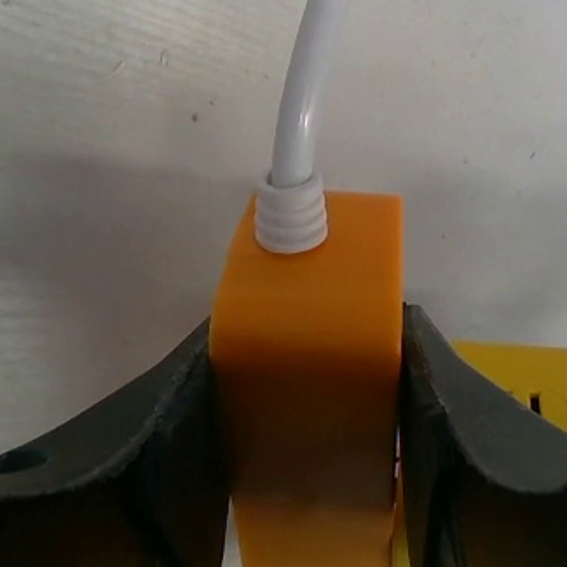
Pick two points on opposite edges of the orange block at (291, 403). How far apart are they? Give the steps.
True size: about 2.9 cm
Endpoints: (220, 403), (396, 403)
Size in pixels = 396 - 220 = 176 px
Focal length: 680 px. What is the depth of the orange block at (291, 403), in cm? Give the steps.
Distance from the camera = focal length * true size / size in pixels = 680 * 2.9 / 176 = 11.2 cm
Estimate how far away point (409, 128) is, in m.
0.245
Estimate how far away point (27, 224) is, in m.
0.167
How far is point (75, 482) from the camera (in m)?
0.062
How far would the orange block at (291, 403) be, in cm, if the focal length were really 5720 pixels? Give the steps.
Distance from the camera = focal length * true size / size in pixels = 5720 * 2.9 / 176 = 94.2 cm
